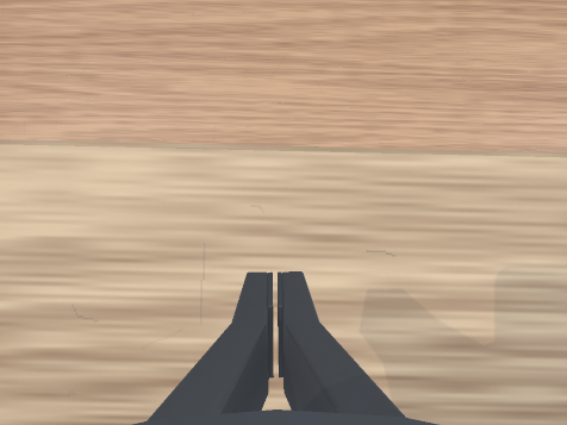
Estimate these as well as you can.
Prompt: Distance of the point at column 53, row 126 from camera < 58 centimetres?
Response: no

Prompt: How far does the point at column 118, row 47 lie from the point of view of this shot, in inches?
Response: 31.3 inches

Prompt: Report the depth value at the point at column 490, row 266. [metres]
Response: 0.199 metres

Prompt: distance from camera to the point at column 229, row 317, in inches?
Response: 7.8 inches

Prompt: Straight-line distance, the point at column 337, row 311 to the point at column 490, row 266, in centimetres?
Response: 5.6 centimetres

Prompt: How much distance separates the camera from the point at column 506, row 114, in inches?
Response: 31.7 inches

